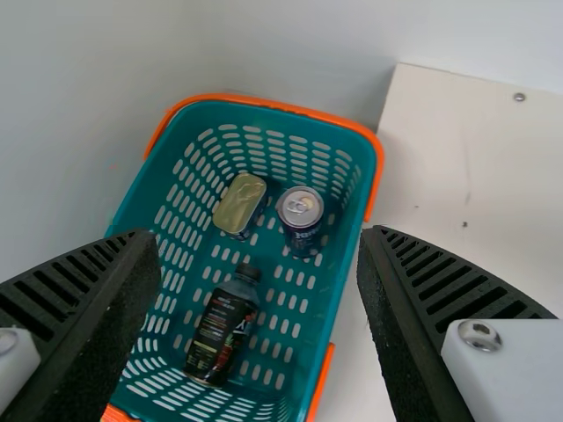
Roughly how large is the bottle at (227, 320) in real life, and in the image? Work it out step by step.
Physical size: about 16.3 cm
Endpoints: (198, 382), (253, 267)
Apparent size = sqrt((253 - 198)^2 + (382 - 267)^2) = 127 px
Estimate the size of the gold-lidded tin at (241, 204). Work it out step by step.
Physical size: about 10.4 cm
Endpoints: (227, 233), (257, 176)
Apparent size = sqrt((257 - 227)^2 + (233 - 176)^2) = 64 px
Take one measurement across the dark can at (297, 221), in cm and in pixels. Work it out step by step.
Physical size: about 4.6 cm
Endpoints: (281, 221), (320, 221)
Apparent size = 320 - 281 = 39 px
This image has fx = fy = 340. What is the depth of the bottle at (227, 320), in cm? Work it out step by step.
Depth = focal length * physical size / apparent size = 340 * 16.3 / 127 = 43.6 cm
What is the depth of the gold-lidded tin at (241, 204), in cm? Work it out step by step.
Depth = focal length * physical size / apparent size = 340 * 10.4 / 64 = 55.2 cm
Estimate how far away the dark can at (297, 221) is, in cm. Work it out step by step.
Depth = focal length * physical size / apparent size = 340 * 4.6 / 39 = 40.1 cm
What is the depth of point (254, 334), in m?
0.510
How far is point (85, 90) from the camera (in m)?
0.408
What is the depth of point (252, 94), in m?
0.675
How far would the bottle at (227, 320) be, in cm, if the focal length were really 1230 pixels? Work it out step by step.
Depth = focal length * physical size / apparent size = 1230 * 16.3 / 127 = 157.9 cm
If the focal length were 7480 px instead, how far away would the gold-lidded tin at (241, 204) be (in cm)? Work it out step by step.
Depth = focal length * physical size / apparent size = 7480 * 10.4 / 64 = 1215.5 cm
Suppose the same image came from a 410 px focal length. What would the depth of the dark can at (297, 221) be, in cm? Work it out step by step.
Depth = focal length * physical size / apparent size = 410 * 4.6 / 39 = 48.4 cm
